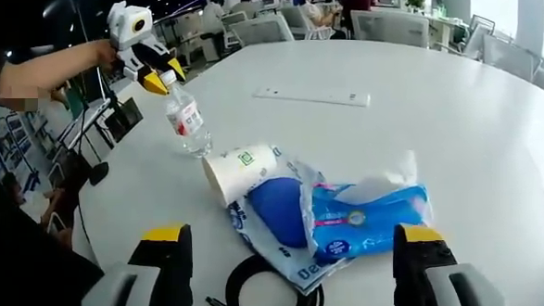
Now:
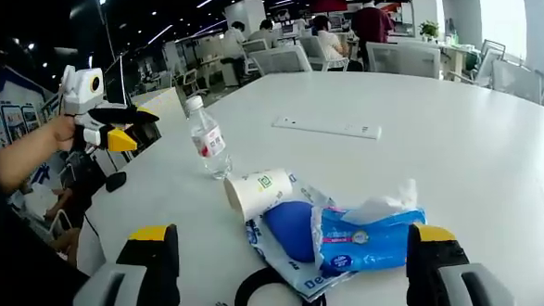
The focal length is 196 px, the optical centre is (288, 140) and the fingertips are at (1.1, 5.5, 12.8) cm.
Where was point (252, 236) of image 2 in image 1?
[237, 221]
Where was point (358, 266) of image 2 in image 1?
[356, 252]
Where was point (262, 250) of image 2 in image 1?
[249, 236]
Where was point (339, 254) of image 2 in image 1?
[334, 239]
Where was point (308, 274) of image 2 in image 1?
[301, 262]
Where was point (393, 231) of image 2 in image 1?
[393, 210]
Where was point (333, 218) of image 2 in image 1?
[325, 197]
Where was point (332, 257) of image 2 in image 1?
[327, 243]
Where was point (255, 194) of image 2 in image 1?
[236, 173]
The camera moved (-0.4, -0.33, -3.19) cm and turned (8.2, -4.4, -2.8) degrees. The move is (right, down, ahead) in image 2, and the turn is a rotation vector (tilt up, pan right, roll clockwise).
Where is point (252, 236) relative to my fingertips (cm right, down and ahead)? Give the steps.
Same point in image 1: (237, 221)
Lens distortion: too large to triangulate
Estimated depth ≈ 24.8 cm
Right of the camera ≈ -5.0 cm
Down from the camera ≈ 13.6 cm
From the fingertips = (right, down, depth) − fingertips = (-5.0, 13.6, 24.8) − (1.1, 5.5, 12.8) = (-6.1, 8.1, 12.0) cm
Would closing now pinch that exact spot? no
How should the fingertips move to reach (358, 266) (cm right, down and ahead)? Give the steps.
Same point in image 1: (356, 252)
Lens distortion: too large to triangulate
Estimated depth ≈ 15.9 cm
Right of the camera ≈ 7.1 cm
Down from the camera ≈ 12.8 cm
From the fingertips = (right, down, depth) − fingertips = (7.1, 12.8, 15.9) − (1.1, 5.5, 12.8) = (6.0, 7.3, 3.1) cm
Would closing now pinch that exact spot? no
